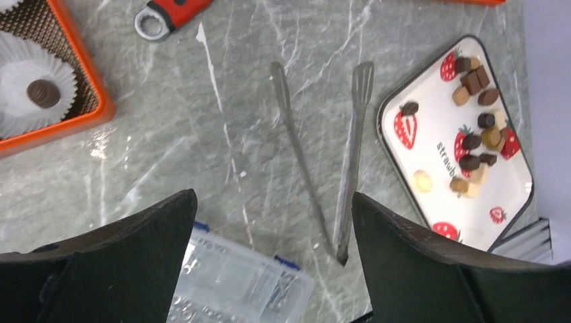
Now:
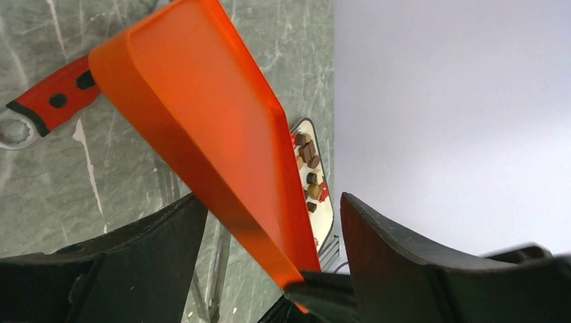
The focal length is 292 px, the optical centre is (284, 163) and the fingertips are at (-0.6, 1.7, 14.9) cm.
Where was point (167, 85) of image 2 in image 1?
out of view
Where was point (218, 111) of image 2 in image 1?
out of view
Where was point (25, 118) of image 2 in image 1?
[158, 14]
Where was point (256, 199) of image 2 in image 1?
out of view
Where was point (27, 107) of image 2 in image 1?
[158, 4]
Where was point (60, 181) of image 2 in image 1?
[187, 76]
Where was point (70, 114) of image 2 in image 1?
[191, 13]
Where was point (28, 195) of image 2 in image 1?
[164, 83]
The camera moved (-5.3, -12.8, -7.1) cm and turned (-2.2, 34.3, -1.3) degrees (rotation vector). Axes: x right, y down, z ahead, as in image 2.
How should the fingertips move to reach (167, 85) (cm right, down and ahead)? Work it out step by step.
In image 1: out of view, so can't triangulate
Depth ~ 15.3 cm
Right of the camera = (x - centre x) * depth / focal length = (167 - 284) * 15.3 / 292 = -6.1 cm
Down from the camera = (y - centre y) * depth / focal length = (85 - 163) * 15.3 / 292 = -4.1 cm
Offset = (right, down, depth) - fingertips = (-6.1, -4.1, 15.3) - (-0.6, 1.7, 14.9) = (-5.5, -5.8, 0.4) cm
Between the fingers? no
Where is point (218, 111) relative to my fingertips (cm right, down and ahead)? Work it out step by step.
In image 1: out of view, so can't triangulate
Depth ~ 20.6 cm
Right of the camera = (x - centre x) * depth / focal length = (218 - 284) * 20.6 / 292 = -4.7 cm
Down from the camera = (y - centre y) * depth / focal length = (111 - 163) * 20.6 / 292 = -3.7 cm
Offset = (right, down, depth) - fingertips = (-4.7, -3.7, 20.6) - (-0.6, 1.7, 14.9) = (-4.1, -5.4, 5.7) cm
Between the fingers? no
